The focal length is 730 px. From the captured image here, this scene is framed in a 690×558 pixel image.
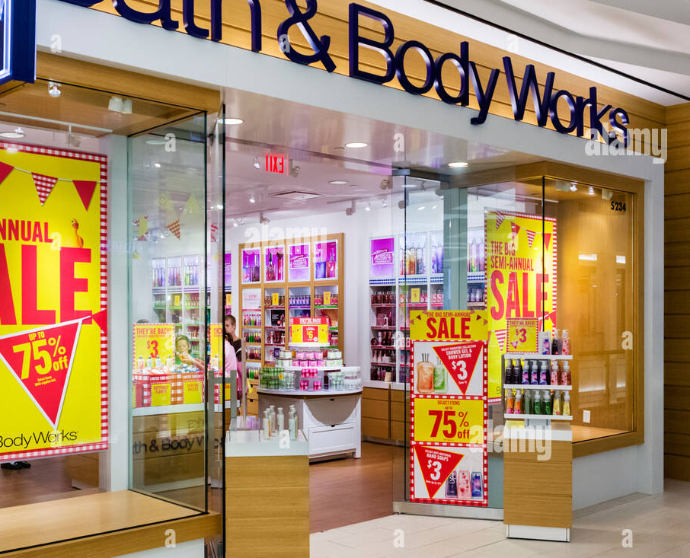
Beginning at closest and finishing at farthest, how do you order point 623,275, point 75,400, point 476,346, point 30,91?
point 30,91, point 75,400, point 476,346, point 623,275

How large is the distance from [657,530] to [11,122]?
5689 millimetres

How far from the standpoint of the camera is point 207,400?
419cm

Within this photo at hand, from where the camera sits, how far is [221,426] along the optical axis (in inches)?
166

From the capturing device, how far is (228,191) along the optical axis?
10.4 metres

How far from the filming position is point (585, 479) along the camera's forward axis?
22.9 feet

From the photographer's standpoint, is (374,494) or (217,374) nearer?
(217,374)

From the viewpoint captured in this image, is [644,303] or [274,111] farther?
[644,303]

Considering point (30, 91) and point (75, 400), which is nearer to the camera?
point (30, 91)

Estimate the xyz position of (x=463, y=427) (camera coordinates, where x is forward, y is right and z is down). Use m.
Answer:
(6.39, 1.01, 1.27)

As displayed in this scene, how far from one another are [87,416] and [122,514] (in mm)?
620

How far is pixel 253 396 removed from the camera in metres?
10.1

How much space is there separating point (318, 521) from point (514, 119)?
3.73 meters

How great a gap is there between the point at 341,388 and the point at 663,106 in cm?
476

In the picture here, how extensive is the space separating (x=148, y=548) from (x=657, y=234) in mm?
6046

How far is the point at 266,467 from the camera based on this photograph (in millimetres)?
4166

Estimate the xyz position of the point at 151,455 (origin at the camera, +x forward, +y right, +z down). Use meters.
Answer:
(4.25, -1.14, 1.04)

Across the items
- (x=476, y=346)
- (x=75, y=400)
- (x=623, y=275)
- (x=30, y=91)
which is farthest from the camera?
(x=623, y=275)

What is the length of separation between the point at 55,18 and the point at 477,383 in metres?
4.48

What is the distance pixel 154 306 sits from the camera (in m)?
4.24

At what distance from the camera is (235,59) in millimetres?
4149

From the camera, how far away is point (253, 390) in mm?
10213

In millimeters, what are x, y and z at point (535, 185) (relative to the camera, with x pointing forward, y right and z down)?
(6753, 1696, -841)
